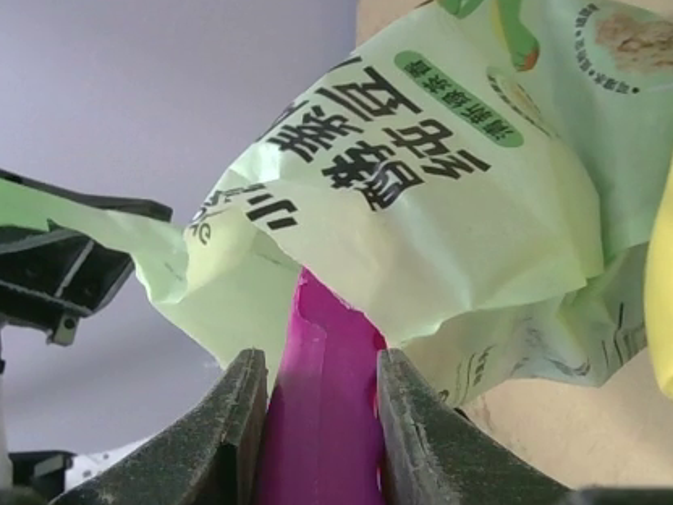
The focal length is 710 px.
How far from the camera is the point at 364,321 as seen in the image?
16.0 centimetres

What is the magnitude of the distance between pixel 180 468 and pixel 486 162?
6.38 inches

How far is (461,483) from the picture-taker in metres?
0.075

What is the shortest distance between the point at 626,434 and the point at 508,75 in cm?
22.2

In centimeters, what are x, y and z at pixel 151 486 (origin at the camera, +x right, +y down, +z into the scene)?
(-2.0, 2.5, 7.4)

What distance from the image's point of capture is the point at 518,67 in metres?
0.260

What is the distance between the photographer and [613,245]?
23.9 cm

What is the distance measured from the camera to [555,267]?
216 millimetres

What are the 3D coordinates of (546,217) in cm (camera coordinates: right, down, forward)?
(6.5, -1.1, 22.1)

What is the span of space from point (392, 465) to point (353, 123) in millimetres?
134

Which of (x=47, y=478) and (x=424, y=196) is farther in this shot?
(x=47, y=478)

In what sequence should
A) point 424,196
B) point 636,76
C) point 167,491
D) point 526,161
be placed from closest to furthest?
point 167,491 → point 424,196 → point 526,161 → point 636,76

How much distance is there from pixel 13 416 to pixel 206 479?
0.915 metres

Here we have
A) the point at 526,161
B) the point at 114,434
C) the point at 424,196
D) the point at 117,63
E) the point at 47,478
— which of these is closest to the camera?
the point at 424,196

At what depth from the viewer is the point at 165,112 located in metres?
0.814

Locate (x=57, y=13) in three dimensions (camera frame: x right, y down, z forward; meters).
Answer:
(-0.298, -0.254, 0.755)

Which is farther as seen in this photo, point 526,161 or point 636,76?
point 636,76

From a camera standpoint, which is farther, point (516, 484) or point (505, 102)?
point (505, 102)

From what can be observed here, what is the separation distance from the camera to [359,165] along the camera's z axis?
8.05 inches

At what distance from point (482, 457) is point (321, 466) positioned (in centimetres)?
3.3

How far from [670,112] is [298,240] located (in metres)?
0.142

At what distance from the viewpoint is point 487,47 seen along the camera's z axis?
10.12 inches

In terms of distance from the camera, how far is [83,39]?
77.0 cm
